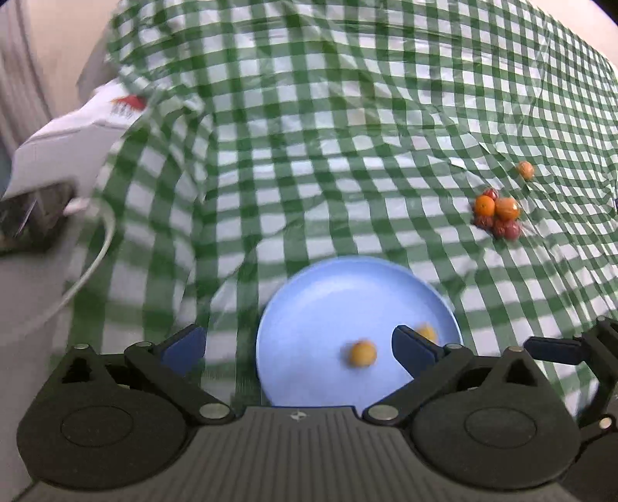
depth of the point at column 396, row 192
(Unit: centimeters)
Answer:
41.6
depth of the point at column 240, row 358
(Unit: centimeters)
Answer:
26.0
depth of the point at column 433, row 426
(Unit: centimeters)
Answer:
5.0
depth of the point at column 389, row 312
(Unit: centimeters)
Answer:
28.7
